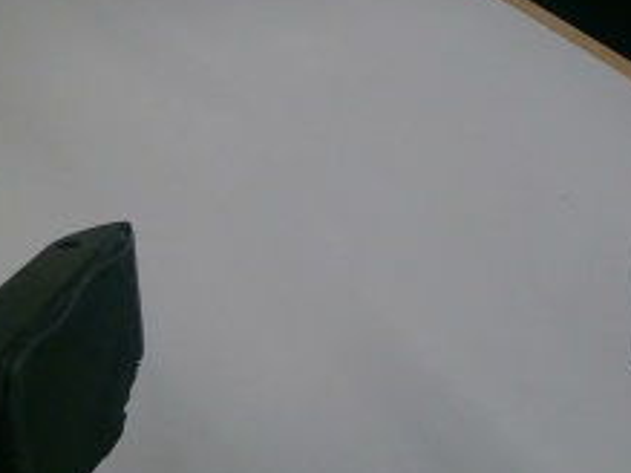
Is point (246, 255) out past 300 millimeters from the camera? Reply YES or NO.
NO
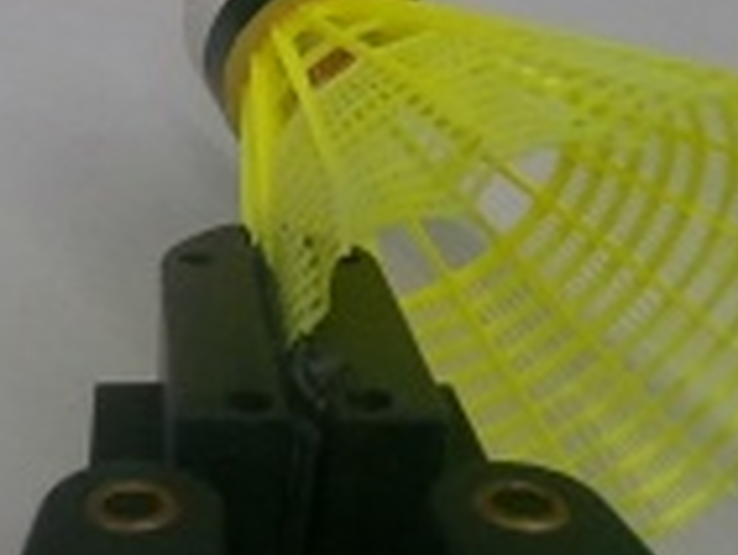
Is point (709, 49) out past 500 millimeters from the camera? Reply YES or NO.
NO
